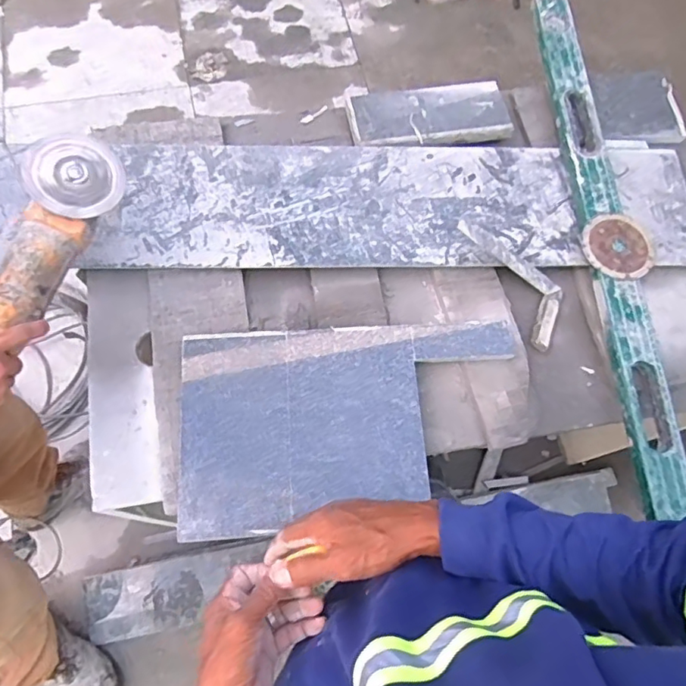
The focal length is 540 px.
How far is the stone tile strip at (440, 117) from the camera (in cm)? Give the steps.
Edge pixels: (349, 124), (507, 108)
Real size ≈ 25.3 cm
Apparent size = √((507 - 349)² + (124 - 108)²) = 159 px
Depth = focal length · real size / apparent size = 540 · 25.3 / 159 = 85.9 cm
